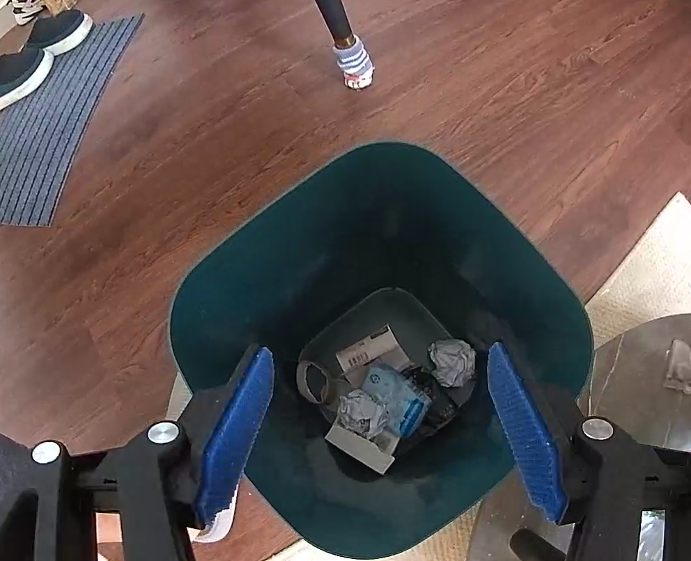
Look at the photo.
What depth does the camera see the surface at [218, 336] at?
13 in.
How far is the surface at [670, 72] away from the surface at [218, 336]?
36 in.
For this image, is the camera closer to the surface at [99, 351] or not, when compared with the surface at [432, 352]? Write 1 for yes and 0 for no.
0
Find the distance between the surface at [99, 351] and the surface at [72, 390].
3 in.
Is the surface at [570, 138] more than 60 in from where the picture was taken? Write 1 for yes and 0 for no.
0
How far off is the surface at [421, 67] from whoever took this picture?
26 in.
